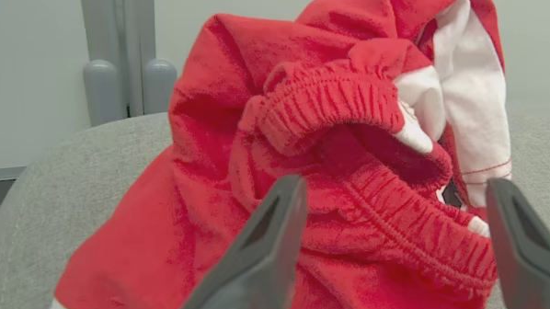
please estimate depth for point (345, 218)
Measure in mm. About 154 millimetres from the camera.
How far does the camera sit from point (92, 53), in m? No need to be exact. 0.62 metres, roughly.
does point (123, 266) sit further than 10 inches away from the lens Nope.
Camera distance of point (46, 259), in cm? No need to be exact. Depth: 26 centimetres.
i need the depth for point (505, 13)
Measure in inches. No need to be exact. About 29 inches.
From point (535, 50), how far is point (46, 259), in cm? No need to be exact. It's about 88 centimetres.
